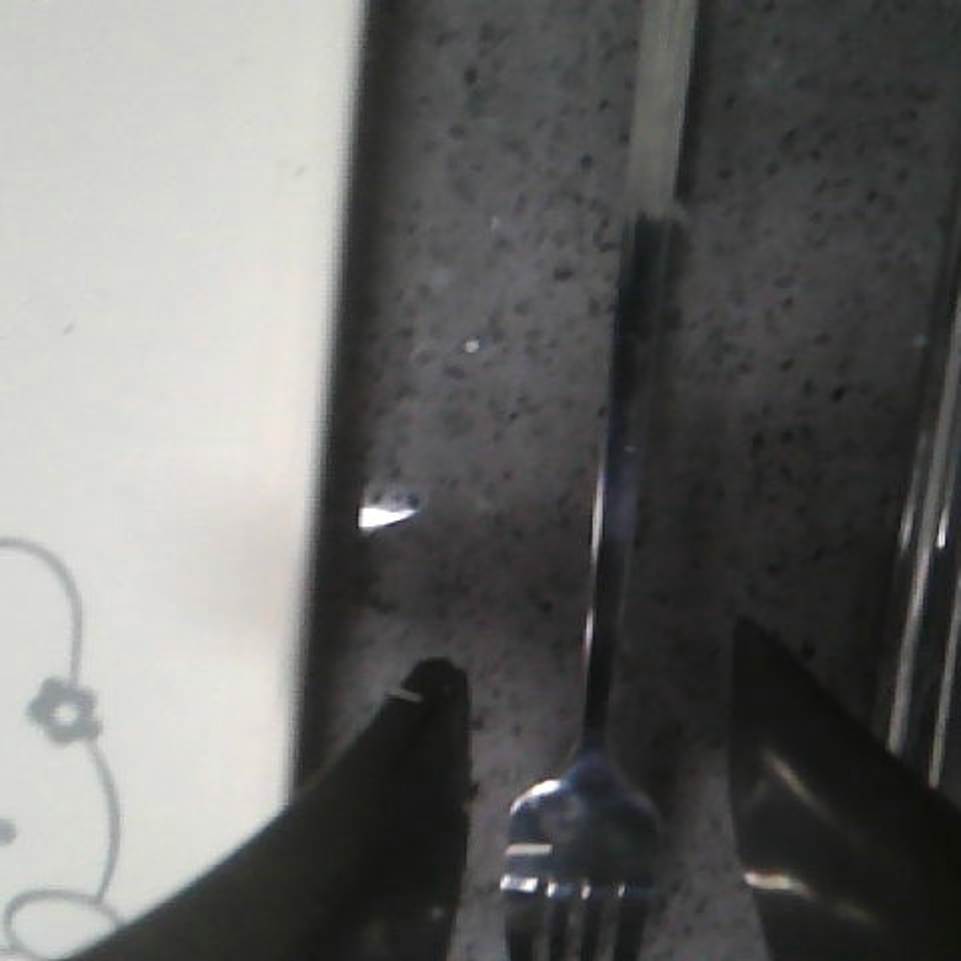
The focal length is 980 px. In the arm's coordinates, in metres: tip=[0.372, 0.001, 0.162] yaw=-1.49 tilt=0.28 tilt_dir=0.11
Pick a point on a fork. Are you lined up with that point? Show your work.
Fork: pixel (577, 881)
Spot straight below the gripper: (611, 631)
Error right in the picture: about -0.006 m
Error up in the picture: about -0.039 m
Picture right, in the arm's axes = (cos(yaw), sin(yaw)) = (cos(-1.49), sin(-1.49)) = (0.081, -0.997)
Picture up, in the arm's axes = (-sin(yaw), cos(yaw)) = (0.997, 0.081)
Move = error right * picture right + error up * picture up = -0.006 * (0.081, -0.997) + (-0.039) * (0.997, 0.081) = (-0.039, 0.003) m
Goal = tip + move = (0.372, 0.001) + (-0.039, 0.003) = (0.333, 0.004) m
Length of the move = sqrt((-0.039)^2 + 0.003^2) = 0.039 m
Lined up (within 0.02 m)? 0.039 >= 0.02, so no
